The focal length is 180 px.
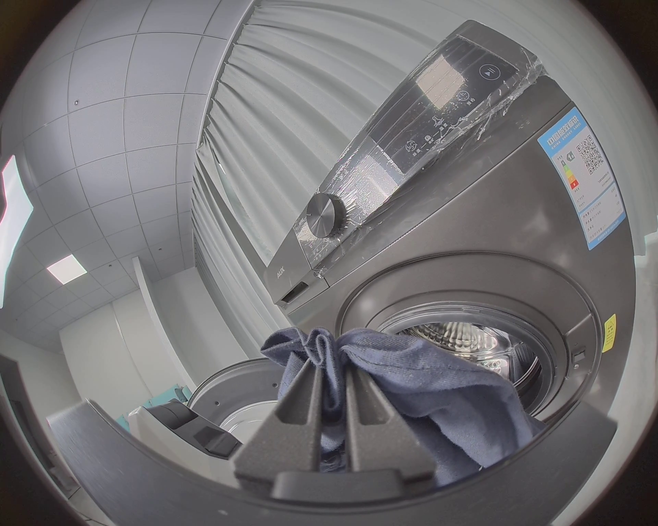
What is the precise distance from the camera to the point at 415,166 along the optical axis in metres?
0.14

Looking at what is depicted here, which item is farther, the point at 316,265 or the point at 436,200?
the point at 316,265

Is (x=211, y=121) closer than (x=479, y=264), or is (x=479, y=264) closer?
(x=479, y=264)

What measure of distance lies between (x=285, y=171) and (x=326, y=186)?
919 millimetres

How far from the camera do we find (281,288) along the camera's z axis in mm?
375

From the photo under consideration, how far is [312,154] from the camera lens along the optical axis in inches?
33.36

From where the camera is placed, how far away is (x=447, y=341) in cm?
49.6

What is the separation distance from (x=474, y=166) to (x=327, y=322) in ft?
1.05

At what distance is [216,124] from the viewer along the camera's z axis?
1.31 metres

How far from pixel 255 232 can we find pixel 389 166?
4.526 ft

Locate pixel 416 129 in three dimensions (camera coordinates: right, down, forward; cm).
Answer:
(8.0, -12.2, 12.9)

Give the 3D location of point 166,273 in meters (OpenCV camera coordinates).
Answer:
(-3.513, 0.221, 3.007)

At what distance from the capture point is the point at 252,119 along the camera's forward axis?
996mm

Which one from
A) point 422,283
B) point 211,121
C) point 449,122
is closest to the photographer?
point 449,122

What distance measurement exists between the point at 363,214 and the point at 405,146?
0.08 metres

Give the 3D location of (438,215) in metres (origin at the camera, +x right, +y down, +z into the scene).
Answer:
(0.104, -0.045, 0.151)

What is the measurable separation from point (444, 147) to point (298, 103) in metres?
1.07

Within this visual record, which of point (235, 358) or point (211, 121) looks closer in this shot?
point (211, 121)

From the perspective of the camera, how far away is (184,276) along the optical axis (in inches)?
128.07

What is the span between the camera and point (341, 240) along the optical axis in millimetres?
225

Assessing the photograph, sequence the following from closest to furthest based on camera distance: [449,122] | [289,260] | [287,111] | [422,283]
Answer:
[449,122] → [422,283] → [289,260] → [287,111]

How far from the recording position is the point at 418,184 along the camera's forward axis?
0.15 metres

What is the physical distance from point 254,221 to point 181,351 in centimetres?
316.4
